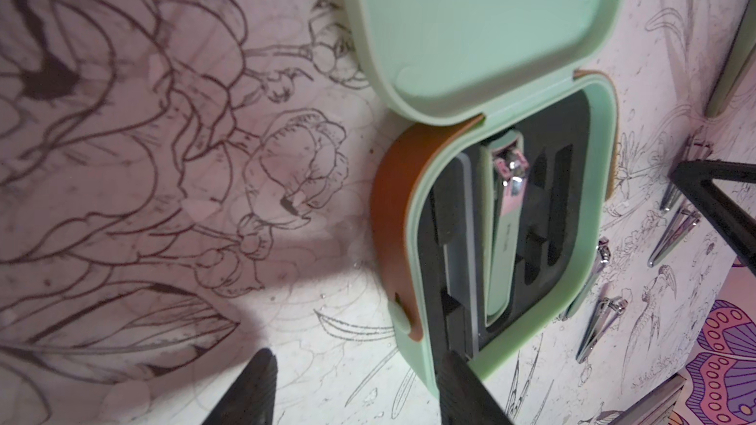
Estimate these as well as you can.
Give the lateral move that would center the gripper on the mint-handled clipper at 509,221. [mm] Right by 55mm.
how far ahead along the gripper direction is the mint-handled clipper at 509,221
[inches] ~1.5in.
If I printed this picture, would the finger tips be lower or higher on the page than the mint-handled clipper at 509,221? Lower.
